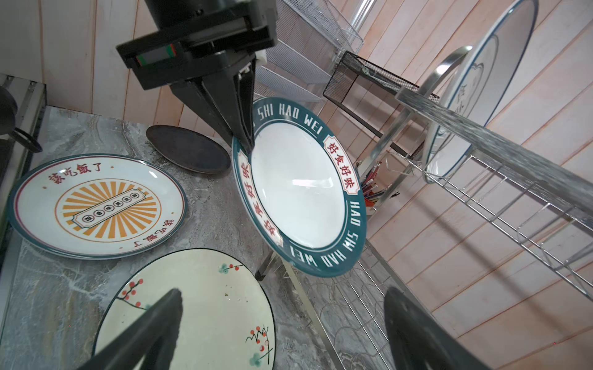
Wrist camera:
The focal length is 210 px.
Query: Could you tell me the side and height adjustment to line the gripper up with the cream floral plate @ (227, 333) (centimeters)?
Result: left: 6.7; down: 19.5
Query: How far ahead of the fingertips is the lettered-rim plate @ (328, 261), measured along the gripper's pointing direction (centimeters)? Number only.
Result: 9.1
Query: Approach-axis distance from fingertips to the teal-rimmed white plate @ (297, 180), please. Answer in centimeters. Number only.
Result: 16.8
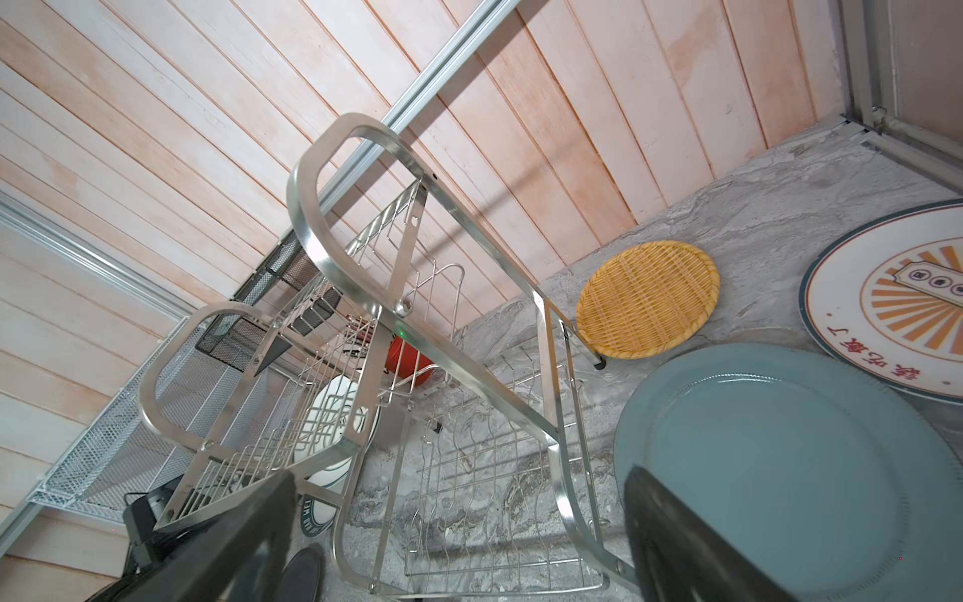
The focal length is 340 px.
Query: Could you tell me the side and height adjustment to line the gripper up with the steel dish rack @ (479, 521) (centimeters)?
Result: right: 3.3; down: 37.3
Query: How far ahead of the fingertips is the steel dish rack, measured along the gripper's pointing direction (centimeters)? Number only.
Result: 21.6
